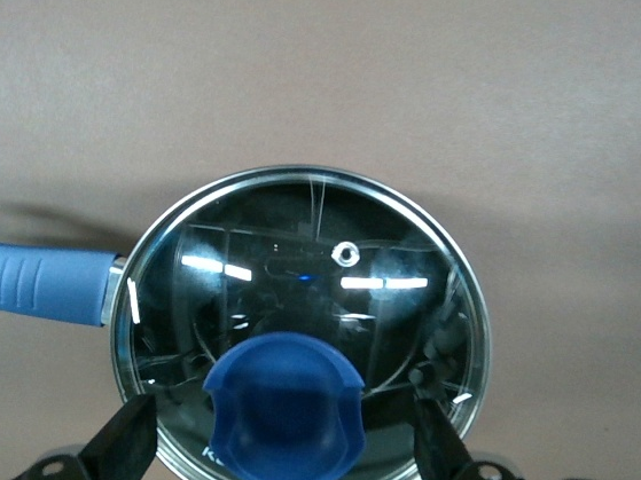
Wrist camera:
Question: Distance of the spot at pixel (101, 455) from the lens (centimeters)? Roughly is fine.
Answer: Roughly 11cm.

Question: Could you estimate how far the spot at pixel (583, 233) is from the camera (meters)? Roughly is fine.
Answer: Roughly 0.27m.

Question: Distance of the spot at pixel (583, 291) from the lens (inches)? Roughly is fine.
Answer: Roughly 11in.

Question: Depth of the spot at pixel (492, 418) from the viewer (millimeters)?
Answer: Roughly 293mm.

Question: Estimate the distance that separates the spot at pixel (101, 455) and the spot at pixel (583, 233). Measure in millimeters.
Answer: Roughly 277mm.

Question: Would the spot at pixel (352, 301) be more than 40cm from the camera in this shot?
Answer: No.

